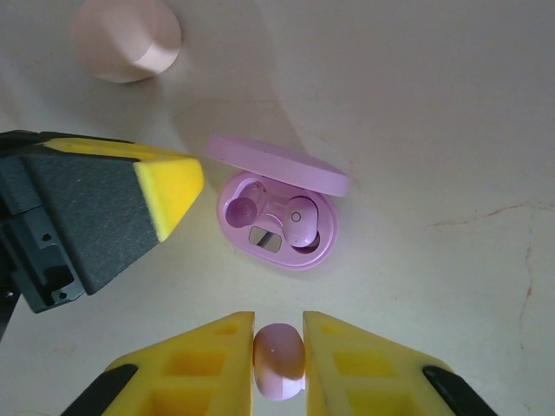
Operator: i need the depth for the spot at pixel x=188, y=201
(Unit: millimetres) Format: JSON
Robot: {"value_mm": 153}
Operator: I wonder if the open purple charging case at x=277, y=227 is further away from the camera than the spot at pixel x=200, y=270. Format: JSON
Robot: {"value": false}
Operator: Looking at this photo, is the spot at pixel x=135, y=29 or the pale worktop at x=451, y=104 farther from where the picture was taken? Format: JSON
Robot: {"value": "spot at pixel x=135, y=29"}
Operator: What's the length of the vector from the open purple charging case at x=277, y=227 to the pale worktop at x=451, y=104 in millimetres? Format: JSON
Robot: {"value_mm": 90}
